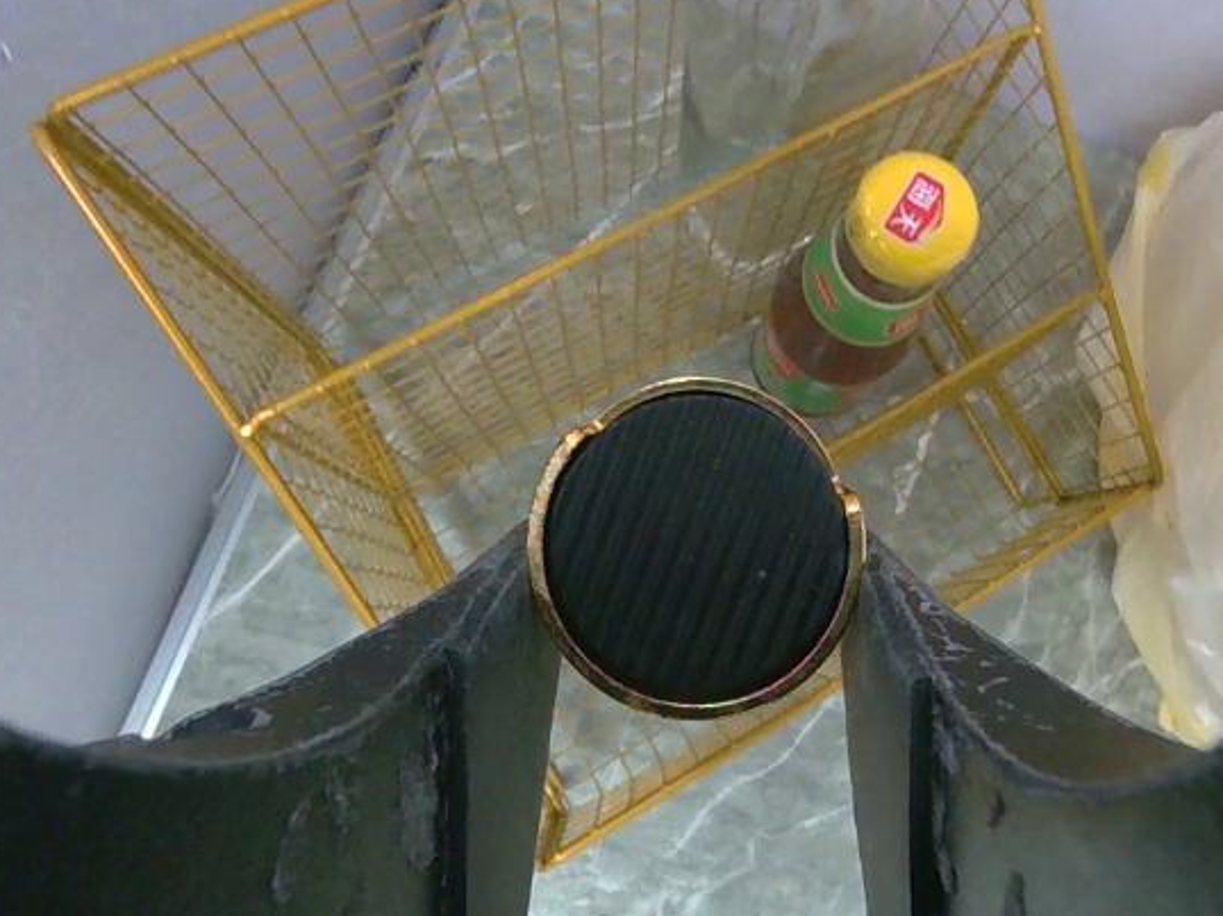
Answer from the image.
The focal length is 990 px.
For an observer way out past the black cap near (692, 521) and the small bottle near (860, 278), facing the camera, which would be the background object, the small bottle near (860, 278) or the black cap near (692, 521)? the black cap
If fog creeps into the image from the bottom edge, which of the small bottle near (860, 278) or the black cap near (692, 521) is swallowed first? the black cap
